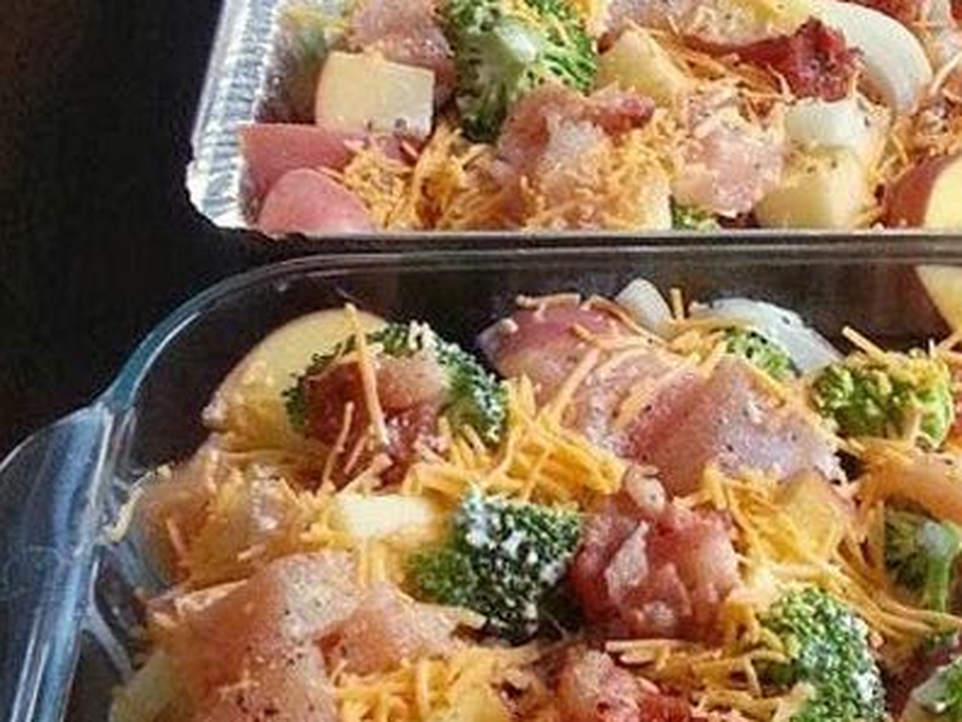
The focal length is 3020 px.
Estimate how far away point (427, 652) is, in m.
0.516
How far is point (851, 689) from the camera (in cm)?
51.0
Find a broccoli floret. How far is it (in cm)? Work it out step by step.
Location: (454, 362)
Edges: (291, 379), (505, 388)
Apparent size = √((505 − 291)² + (388 − 379)²) = 214 px
Actual size ≈ 3.9 cm
Distance from the camera = focal length × actual size ÷ apparent size = 3020 × 3.9 ÷ 214 = 55.0 cm
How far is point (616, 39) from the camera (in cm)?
68.6
